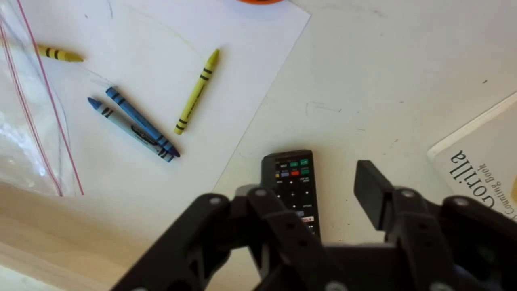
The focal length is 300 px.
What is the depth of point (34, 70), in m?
0.258
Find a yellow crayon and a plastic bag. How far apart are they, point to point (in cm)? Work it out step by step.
Yellow crayon: at (196, 92), depth ≈ 25.8 cm
Plastic bag: at (28, 112), depth ≈ 27.3 cm
Difference in the image plane ≈ 15.8 cm
Depth difference = 27.3 − 25.8 = 1.5 cm
Distance = √(difference in the image plane² + depth difference²) = √(15.8² + 1.5²) = 15.9 cm
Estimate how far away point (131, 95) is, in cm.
26.6
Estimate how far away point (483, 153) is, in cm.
28.2
